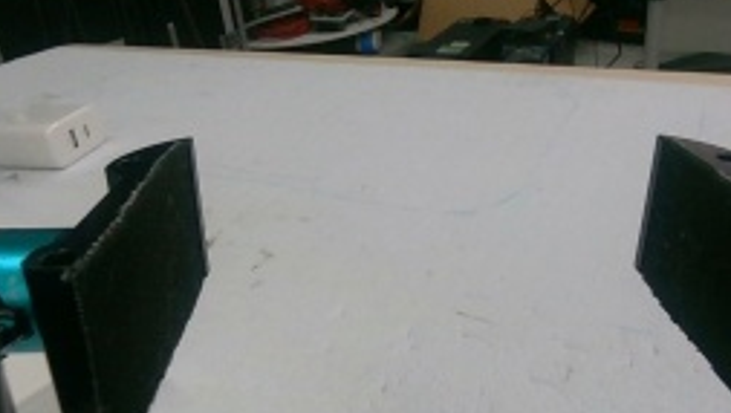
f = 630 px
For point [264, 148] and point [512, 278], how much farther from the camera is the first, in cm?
around 14.0 cm

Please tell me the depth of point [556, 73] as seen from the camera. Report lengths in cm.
around 43.4 cm

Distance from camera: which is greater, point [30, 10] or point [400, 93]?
point [30, 10]

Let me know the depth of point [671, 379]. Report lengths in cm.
around 18.6 cm

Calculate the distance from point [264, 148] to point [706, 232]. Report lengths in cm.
around 30.6 cm

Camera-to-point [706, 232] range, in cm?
around 9.6 cm

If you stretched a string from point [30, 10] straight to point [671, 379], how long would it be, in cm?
around 202.3 cm

